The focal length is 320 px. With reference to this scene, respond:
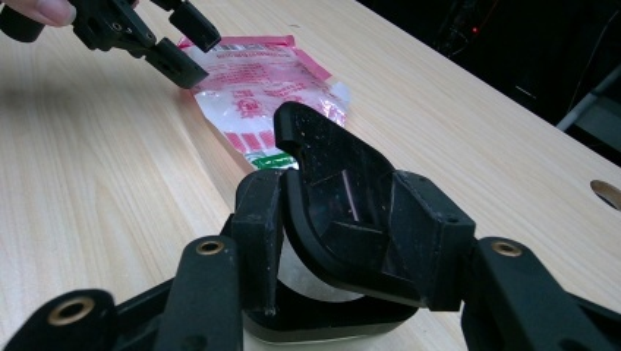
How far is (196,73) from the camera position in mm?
238

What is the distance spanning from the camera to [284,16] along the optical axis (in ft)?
1.633

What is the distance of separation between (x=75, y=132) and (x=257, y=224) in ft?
0.811

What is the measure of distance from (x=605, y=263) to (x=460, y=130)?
18.3cm

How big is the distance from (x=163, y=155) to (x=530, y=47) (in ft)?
5.987

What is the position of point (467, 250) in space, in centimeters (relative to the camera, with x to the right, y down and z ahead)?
(3.6, 1.7, 7.3)

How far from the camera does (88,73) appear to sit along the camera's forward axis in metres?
0.296

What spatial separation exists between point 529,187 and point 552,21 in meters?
1.615

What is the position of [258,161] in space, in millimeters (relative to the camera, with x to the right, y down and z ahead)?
(-37, -10, 229)

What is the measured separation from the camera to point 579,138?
4.689ft

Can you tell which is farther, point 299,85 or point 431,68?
point 431,68

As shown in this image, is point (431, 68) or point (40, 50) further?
point (431, 68)

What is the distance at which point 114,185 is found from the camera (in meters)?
0.221

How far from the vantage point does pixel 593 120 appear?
130.7 cm

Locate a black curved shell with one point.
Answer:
[330,167]

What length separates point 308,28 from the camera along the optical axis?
1.593 ft

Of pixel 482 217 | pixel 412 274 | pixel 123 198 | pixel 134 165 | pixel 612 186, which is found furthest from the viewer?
pixel 612 186

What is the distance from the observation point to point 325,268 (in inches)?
3.55
